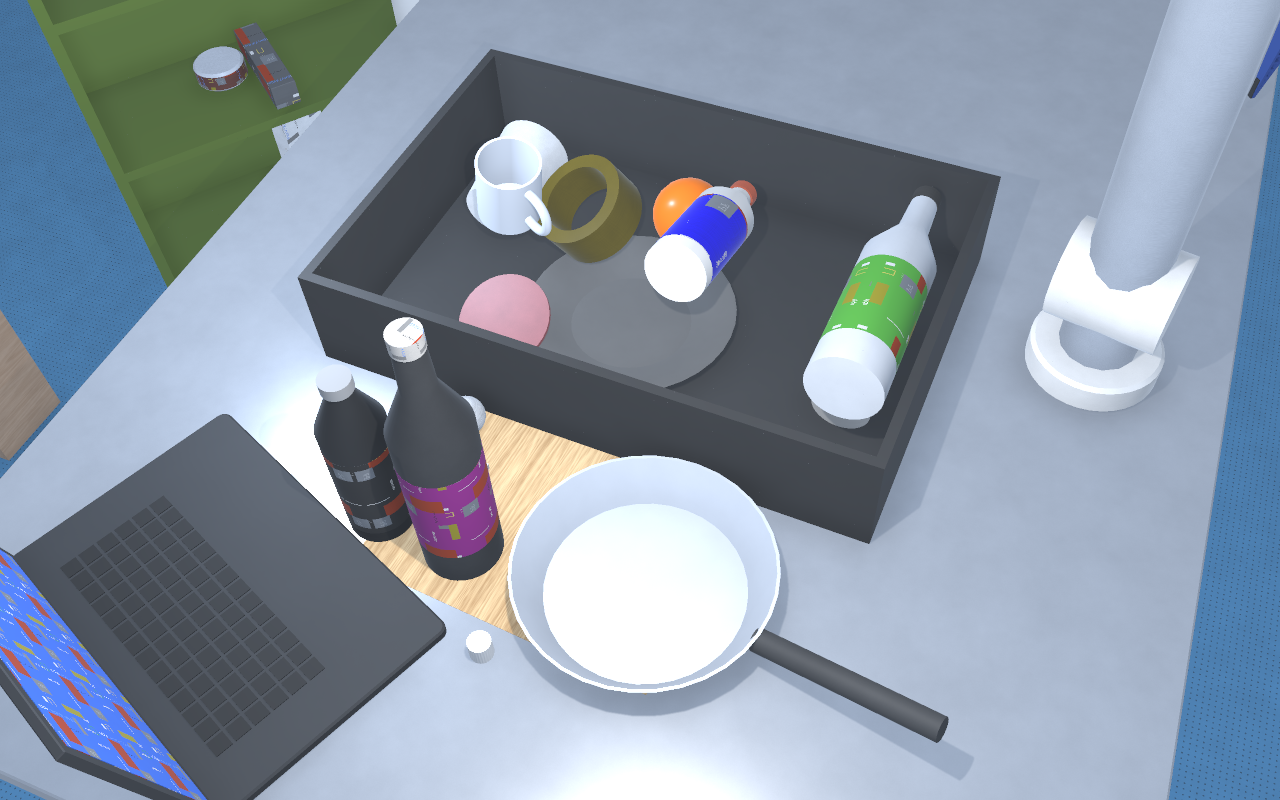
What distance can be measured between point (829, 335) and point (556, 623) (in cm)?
35.7

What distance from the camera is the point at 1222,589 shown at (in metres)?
2.060

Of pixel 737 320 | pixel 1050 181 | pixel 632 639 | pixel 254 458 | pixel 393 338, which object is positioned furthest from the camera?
pixel 1050 181

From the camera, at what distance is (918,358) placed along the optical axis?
1.118 meters

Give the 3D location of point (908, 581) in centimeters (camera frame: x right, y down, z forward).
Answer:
(24.3, 16.4, 111.2)

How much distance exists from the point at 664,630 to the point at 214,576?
1.369ft

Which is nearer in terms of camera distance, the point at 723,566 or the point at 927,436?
the point at 723,566

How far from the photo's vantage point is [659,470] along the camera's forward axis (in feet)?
3.791

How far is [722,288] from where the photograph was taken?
131.5 centimetres

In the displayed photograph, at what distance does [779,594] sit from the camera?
43.63 inches

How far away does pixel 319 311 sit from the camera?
4.081 ft

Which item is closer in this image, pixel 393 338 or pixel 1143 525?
pixel 393 338

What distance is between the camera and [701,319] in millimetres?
1305

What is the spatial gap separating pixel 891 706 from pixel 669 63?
943 millimetres

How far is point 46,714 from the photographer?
32.79 inches

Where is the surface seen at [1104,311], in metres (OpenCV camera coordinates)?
(0.431, -0.082, 1.140)

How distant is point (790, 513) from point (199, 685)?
0.549 metres

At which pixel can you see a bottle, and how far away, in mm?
(701, 241), 1174 mm
